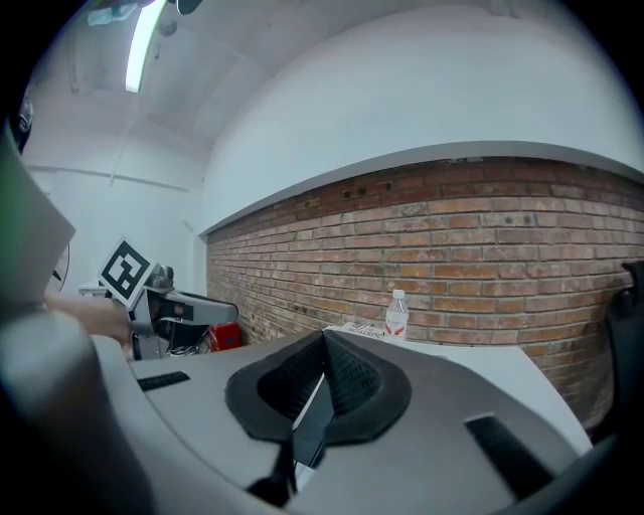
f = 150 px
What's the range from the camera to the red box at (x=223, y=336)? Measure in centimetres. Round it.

103 centimeters.

